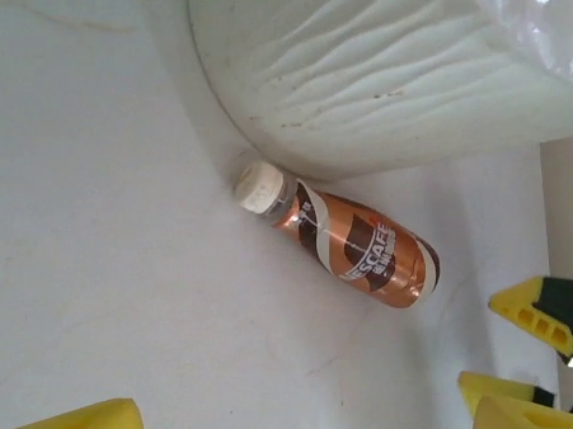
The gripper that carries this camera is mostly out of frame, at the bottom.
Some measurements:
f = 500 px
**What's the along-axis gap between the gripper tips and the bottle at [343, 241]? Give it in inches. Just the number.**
9.0

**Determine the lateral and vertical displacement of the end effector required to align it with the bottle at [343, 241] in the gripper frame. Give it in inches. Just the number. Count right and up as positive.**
(1.0, -2.9)

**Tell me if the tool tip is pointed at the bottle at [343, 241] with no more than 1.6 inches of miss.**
no

